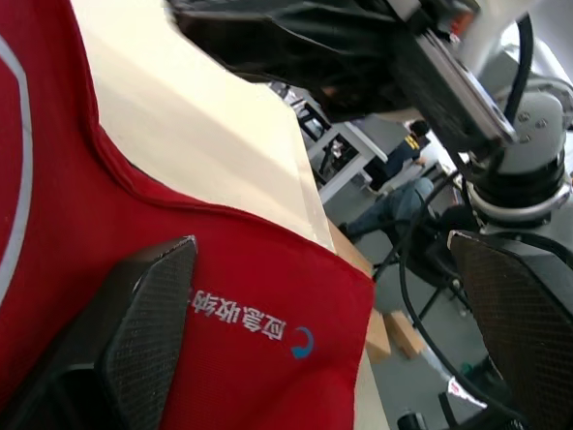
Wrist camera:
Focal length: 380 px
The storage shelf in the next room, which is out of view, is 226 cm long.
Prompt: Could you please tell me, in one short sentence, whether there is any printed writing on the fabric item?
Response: Yes, there is printed writing on the fabric item.

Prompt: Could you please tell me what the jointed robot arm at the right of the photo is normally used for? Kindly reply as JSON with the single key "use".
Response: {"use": "moving and handling objects automatically"}

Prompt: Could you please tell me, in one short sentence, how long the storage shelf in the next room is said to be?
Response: The storage shelf in the next room is said to be 226 cm long.

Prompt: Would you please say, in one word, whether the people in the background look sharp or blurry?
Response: Blurry

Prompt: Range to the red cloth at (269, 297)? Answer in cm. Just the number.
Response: 11.3

